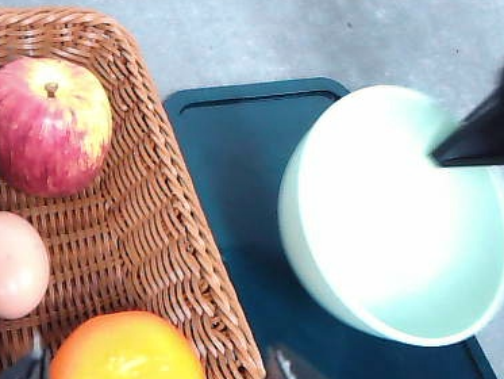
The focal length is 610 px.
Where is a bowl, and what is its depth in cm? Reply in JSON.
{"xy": [397, 240], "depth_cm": 39.4}
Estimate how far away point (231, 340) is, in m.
0.31
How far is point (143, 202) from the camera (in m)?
0.36
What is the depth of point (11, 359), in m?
0.33
